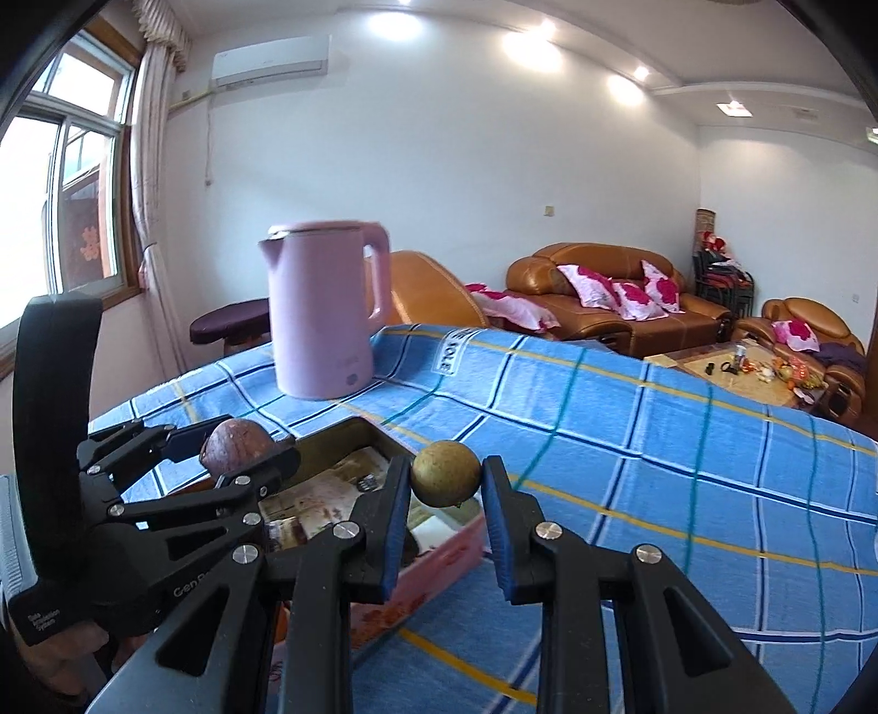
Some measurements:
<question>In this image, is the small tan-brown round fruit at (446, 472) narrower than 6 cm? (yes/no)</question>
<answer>Yes.</answer>
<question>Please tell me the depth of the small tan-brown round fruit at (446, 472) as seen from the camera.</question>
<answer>10.8 cm.</answer>
